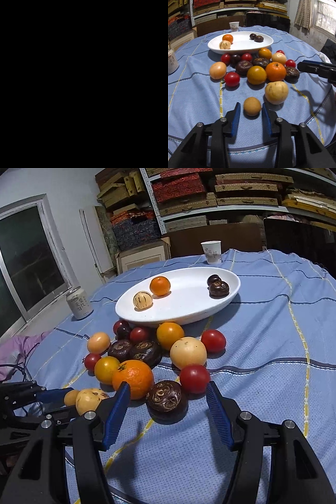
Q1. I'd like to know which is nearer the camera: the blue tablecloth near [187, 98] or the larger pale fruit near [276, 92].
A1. Checking the blue tablecloth near [187, 98] against the larger pale fruit near [276, 92], the one with less depth is the larger pale fruit.

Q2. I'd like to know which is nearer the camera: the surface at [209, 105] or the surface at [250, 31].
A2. Checking the surface at [209, 105] against the surface at [250, 31], the one with less depth is the surface at [209, 105].

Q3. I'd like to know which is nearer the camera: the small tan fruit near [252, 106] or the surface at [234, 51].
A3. Checking the small tan fruit near [252, 106] against the surface at [234, 51], the one with less depth is the small tan fruit near [252, 106].

